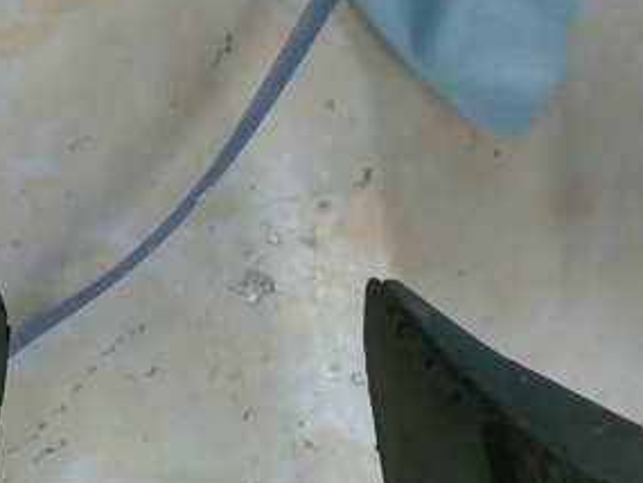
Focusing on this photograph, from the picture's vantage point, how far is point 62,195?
8.70 inches

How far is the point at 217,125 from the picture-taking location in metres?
0.235

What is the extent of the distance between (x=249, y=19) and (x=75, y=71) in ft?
0.163

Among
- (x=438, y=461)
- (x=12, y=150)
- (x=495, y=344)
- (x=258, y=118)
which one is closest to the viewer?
(x=438, y=461)

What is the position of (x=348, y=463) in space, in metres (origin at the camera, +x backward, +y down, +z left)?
(-0.252, 0.061, -0.007)

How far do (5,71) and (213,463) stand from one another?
117mm

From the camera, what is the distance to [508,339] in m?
0.269

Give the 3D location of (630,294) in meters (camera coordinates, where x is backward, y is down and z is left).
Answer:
(-0.283, 0.015, -0.091)

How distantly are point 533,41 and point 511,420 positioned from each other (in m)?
0.183

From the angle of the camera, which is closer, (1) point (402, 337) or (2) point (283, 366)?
(1) point (402, 337)

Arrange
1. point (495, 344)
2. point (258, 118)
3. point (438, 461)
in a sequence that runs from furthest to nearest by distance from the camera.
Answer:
point (495, 344)
point (258, 118)
point (438, 461)

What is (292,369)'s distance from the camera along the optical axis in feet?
0.804

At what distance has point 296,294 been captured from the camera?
0.803 feet

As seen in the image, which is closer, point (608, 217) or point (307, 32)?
point (307, 32)

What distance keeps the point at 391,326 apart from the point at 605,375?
0.166 metres

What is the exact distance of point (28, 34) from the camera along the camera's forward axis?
21.6cm

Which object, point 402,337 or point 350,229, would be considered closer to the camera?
point 402,337

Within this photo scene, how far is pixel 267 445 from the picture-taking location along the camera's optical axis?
0.243 meters

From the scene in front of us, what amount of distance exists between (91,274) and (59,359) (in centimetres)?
2.3

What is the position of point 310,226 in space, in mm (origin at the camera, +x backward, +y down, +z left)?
(-245, -4, 4)

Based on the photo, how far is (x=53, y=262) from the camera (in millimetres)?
221

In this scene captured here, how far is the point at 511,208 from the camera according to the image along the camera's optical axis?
0.268 meters

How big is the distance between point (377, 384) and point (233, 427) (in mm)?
104
